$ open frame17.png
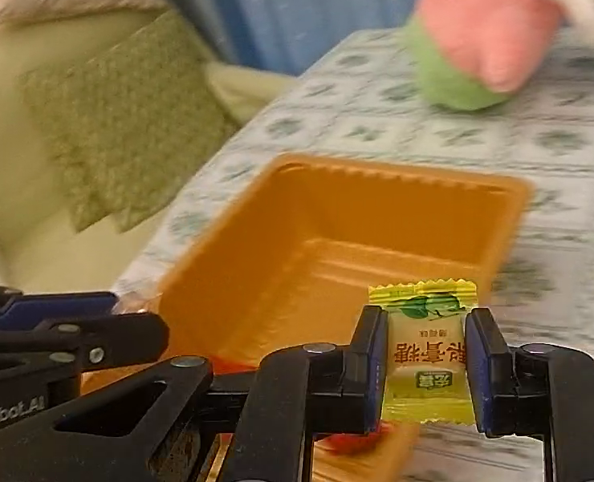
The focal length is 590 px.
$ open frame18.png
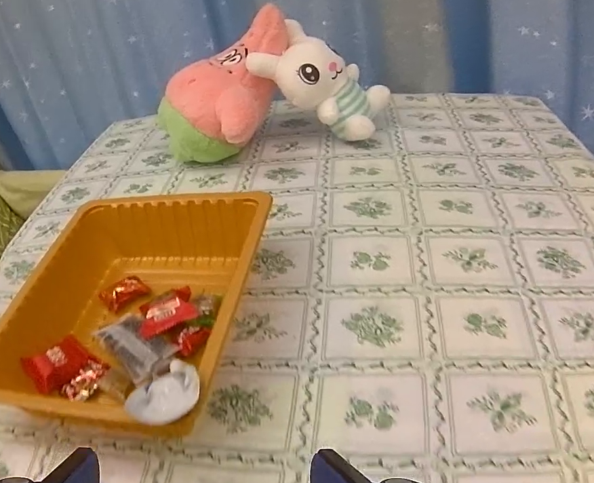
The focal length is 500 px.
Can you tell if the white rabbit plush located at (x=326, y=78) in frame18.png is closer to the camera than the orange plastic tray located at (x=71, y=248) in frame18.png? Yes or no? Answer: No.
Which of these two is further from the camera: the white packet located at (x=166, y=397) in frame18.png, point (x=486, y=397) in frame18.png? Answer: Point (x=486, y=397) in frame18.png.
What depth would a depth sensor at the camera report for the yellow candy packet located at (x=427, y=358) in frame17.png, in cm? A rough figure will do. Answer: About 13 cm.
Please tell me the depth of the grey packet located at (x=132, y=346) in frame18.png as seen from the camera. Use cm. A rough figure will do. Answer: About 40 cm.
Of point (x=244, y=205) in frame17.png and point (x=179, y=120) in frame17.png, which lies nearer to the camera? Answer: Point (x=244, y=205) in frame17.png.
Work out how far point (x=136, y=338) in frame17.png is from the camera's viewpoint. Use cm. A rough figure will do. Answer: About 20 cm.
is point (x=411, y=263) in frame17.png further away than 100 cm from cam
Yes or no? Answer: No.
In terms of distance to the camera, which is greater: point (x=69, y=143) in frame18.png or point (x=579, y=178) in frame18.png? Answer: Point (x=69, y=143) in frame18.png.
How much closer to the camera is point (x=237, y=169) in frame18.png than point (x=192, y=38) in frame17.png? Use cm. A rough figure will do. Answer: 76 cm.
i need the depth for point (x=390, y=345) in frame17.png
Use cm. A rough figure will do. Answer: About 13 cm.
